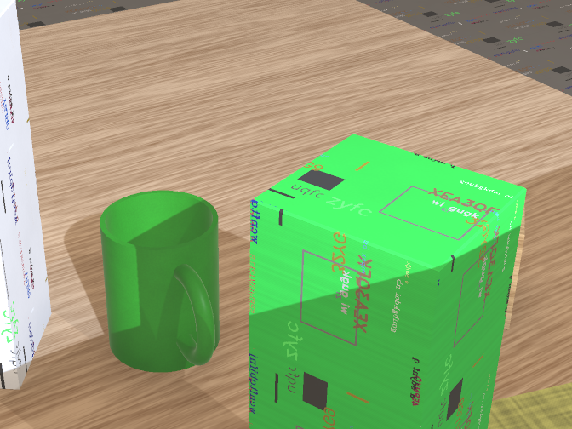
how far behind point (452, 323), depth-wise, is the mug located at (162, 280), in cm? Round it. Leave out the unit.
21

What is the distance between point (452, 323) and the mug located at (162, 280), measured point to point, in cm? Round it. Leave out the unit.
25

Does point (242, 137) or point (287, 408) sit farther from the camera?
point (242, 137)

